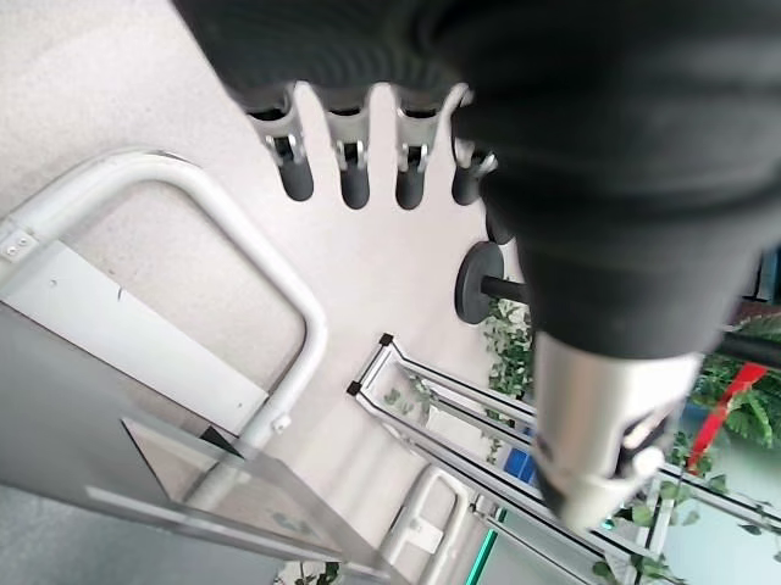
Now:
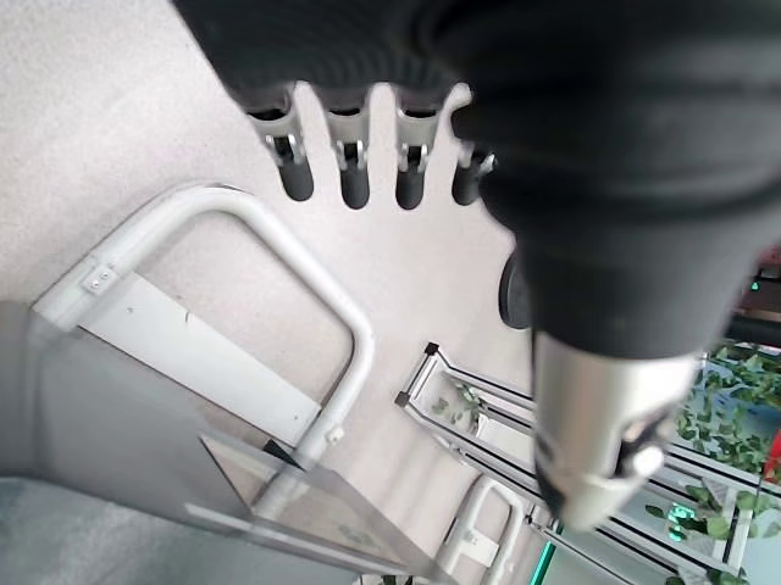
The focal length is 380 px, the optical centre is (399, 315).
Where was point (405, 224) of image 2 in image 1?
[365, 212]
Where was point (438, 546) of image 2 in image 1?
[383, 535]
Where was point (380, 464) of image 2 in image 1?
[328, 454]
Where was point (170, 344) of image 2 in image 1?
[98, 322]
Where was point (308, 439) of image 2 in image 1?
[252, 427]
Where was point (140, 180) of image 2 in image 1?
[71, 141]
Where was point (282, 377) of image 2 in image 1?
[226, 362]
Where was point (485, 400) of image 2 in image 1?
[436, 392]
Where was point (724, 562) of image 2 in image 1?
[646, 547]
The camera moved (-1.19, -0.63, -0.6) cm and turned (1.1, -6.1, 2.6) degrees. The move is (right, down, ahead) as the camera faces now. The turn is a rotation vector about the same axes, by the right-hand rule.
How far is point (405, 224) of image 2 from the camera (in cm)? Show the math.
In image 1: (365, 212)
Lens distortion: small
Corrected for the turn = (365, 212) rotated by (-1.1, 6.1, -2.6) degrees = (401, 221)
Parallax in x = 401 - 405 = -4 px, too small to triangulate
Depth by eye ≈ 97.5 cm
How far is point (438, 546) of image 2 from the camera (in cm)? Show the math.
In image 1: (383, 535)
Lens distortion: small
Corrected for the turn = (383, 535) rotated by (-1.1, 6.1, -2.6) degrees = (434, 545)
Parallax in x = 434 - 438 = -4 px, too small to triangulate
Depth by eye ≈ 126.5 cm
